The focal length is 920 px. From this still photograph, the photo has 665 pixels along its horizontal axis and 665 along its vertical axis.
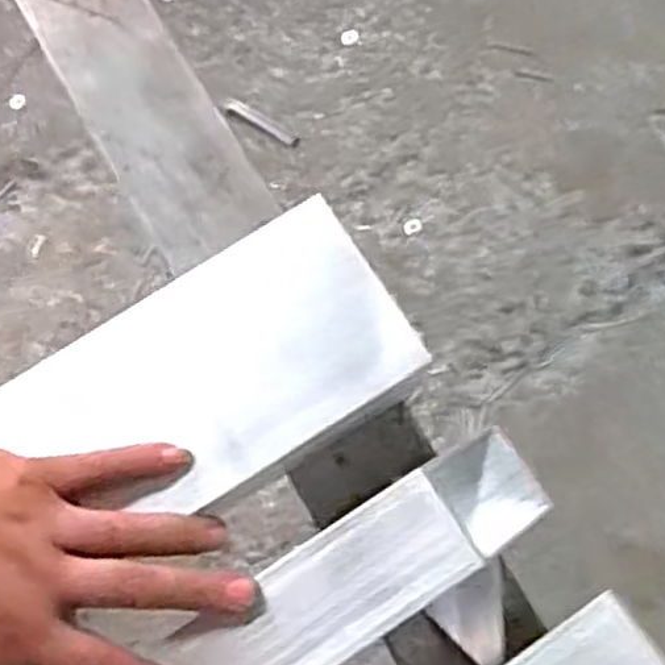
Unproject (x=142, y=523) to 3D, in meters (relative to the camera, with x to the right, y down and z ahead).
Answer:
(-0.085, 0.085, 0.413)

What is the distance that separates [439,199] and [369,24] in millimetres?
241

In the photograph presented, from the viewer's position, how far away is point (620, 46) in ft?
3.54

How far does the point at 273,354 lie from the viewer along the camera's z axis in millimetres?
441

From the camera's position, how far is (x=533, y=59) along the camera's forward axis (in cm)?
107.8

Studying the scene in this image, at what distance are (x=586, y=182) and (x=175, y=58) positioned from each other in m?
0.59

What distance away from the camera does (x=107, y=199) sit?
3.473ft

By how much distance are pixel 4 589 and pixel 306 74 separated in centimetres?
81.6

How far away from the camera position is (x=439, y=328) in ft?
3.28

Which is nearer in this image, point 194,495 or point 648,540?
point 194,495

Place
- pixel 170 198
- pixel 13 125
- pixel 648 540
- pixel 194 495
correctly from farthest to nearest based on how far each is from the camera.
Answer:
pixel 13 125, pixel 648 540, pixel 170 198, pixel 194 495

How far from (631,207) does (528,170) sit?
117 mm

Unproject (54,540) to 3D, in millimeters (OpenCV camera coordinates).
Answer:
(-120, 89, 395)

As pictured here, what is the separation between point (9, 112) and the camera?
1.07m

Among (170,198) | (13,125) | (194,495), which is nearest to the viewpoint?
(194,495)

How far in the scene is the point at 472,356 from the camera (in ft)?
3.26

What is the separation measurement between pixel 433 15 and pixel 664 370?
1.593 ft

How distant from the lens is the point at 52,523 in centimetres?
39.7

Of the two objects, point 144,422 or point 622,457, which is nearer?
point 144,422

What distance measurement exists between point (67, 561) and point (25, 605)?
2.4 cm

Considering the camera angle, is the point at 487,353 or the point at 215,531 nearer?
the point at 215,531

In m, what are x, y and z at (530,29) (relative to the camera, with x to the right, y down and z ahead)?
(0.233, -0.358, 1.087)

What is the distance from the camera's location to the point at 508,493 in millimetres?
465
